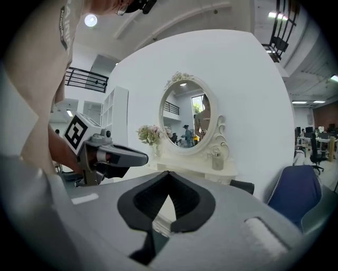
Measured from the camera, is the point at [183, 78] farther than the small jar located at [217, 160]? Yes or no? Yes.
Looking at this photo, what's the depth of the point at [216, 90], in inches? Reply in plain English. Relative to the camera, the point at [216, 90] sits at a depth of 19.3 in.
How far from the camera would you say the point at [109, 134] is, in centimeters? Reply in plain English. The estimated depth of the point at [109, 134] from the camera is 17.2 cm.
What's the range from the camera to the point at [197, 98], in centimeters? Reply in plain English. Relative to the camera, the point at [197, 98] sits at a depth of 57.6 cm.
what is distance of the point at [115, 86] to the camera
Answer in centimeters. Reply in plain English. The range from the camera to the point at [115, 86] is 103.9 cm.
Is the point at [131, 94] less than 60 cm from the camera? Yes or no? No.
